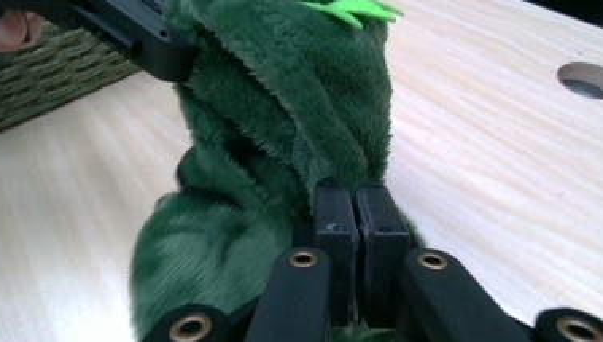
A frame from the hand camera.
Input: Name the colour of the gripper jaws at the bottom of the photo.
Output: The gripper jaws are black.
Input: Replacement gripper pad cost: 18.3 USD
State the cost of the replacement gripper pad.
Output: The replacement gripper pad costs 18.3 USD.
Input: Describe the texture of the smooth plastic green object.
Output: It's fuzzy and plush, not smooth plastic.
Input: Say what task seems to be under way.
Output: Handling a soft plush item with grippers.
Input: How far from the camera would you say the point at (91, 320) is? No need to be exact. Write numbers in words.
Output: one hundred ninety-five millimetres
Input: Please compute the straight-line distance between the toy seen at (295, 107) and the point at (263, 304). No need to be exact. Write numbers in words.
Output: fifty-five millimetres
Input: Distance to the point at (414, 116) exceeds distance to the point at (153, 46) by how much? No need to be exact. Write numbers in words.
Output: one hundred thirty-nine millimetres
Input: Find the distance between the point at (91, 320) and the point at (497, 147). No need to be exact. Write numbers in words.
Output: two hundred eighty-three millimetres
